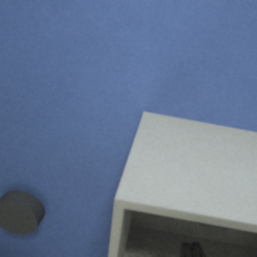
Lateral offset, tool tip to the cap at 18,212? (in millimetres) Left by 146 millimetres
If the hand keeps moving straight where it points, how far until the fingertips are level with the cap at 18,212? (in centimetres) 6.8 centimetres
